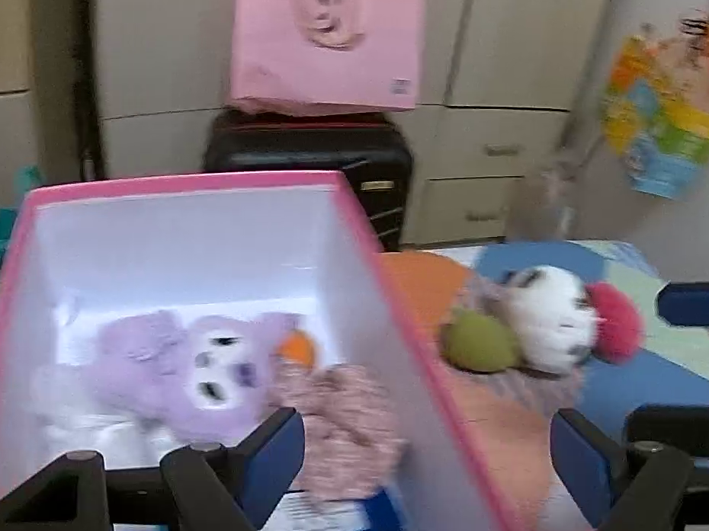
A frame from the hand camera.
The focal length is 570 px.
Does the white plush at (x=548, y=308) have a width larger than 9 cm? Answer in JSON.
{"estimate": false}
The purple plush toy at (x=200, y=378) or the pink paper bag at (x=328, y=37): which one is nearer the camera? Answer in JSON.
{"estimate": "purple plush toy"}
Let me know the depth of the pink box at (x=209, y=243). Give it in cm. Answer in JSON.
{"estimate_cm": 36.7}
How far off is the white plush at (x=548, y=308) from the pink paper bag at (x=328, y=37), in cm? Answer in JSON.
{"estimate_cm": 68.6}
